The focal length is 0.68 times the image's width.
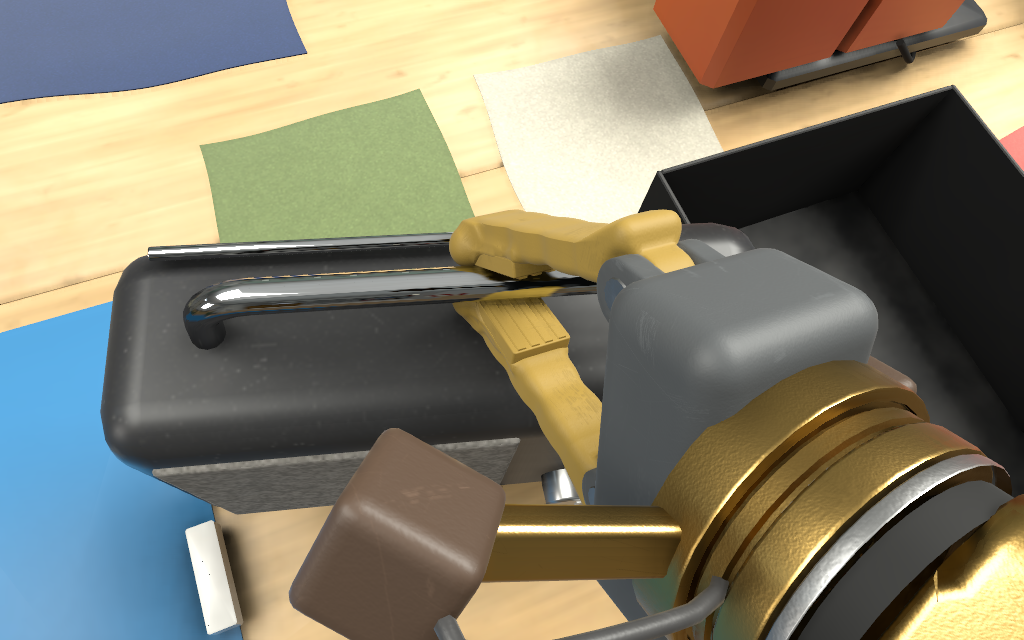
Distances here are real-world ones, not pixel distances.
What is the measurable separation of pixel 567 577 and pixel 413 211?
43.6cm

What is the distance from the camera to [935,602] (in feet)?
0.350

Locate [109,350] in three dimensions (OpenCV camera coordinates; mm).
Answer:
(-143, 11, 249)

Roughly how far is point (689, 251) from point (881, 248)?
467mm

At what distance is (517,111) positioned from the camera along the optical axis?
1.892ft

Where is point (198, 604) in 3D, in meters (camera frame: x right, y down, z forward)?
(-0.181, 0.164, 0.404)

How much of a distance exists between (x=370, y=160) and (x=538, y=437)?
1.138 ft

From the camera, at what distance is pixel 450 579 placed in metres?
0.098

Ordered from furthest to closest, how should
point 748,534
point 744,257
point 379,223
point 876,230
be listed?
point 876,230
point 379,223
point 744,257
point 748,534

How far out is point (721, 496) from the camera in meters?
0.119

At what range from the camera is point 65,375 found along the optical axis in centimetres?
45.0

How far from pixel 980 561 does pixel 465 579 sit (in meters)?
0.077

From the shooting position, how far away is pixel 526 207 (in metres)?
0.539

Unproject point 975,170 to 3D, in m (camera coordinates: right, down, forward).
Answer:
(0.310, -0.100, 0.469)

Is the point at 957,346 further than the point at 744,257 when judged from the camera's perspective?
Yes

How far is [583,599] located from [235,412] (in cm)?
27.1

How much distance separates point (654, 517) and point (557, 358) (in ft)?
0.352

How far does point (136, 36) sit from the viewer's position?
0.571 meters

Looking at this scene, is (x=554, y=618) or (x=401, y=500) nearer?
(x=401, y=500)

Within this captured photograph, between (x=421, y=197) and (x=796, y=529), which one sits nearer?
(x=796, y=529)

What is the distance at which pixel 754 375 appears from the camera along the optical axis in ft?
0.404

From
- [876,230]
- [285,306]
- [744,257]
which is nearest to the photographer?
[744,257]

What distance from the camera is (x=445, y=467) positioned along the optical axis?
0.372 feet
